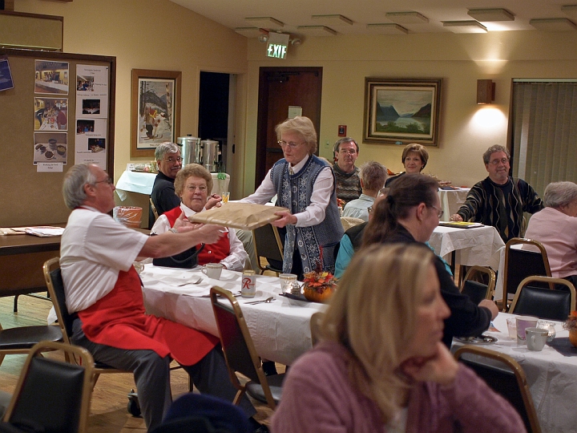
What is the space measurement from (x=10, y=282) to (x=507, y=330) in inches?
117

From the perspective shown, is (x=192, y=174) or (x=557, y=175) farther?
(x=557, y=175)

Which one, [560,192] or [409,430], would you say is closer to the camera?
[409,430]

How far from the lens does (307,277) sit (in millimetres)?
3207

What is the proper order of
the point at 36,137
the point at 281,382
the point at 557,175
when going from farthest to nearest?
1. the point at 557,175
2. the point at 36,137
3. the point at 281,382

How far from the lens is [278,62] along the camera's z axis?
10844 millimetres

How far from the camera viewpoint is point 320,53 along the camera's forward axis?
10.4 meters

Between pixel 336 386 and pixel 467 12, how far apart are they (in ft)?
24.1

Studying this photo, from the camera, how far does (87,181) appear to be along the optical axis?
3.07 meters

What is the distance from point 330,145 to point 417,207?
7.87 metres

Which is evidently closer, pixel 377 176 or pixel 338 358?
pixel 338 358

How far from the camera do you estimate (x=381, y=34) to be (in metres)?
9.67

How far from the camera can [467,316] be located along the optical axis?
2449 mm

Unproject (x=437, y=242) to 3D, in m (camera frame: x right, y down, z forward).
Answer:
(1.12, 0.20, 5.47)

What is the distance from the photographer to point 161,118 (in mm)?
9883

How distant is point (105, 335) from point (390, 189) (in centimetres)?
135

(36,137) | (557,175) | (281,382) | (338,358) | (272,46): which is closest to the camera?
(338,358)

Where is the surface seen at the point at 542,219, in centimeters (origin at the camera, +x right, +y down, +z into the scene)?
(161, 2, 459)

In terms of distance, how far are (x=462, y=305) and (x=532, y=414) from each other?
1.32 feet

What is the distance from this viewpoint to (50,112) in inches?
194

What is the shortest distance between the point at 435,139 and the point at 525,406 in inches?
294

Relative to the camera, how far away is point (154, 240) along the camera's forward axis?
10.2ft

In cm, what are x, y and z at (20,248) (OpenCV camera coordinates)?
(-147, 17, 398)
